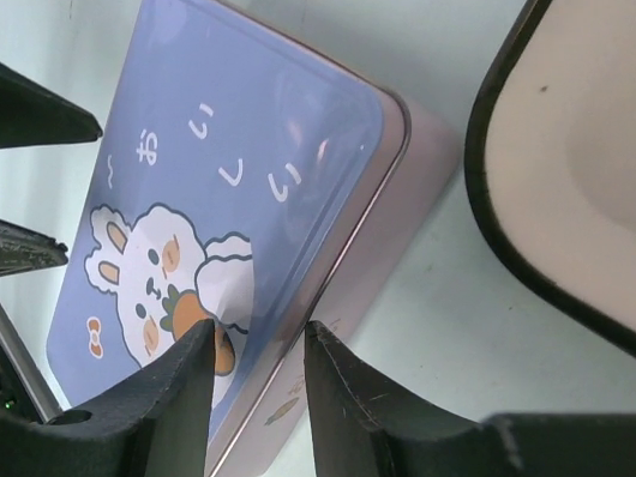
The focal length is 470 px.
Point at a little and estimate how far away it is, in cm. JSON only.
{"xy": [262, 332], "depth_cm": 13.8}
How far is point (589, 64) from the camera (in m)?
0.116
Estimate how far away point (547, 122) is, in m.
0.124
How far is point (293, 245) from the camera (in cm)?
12.8
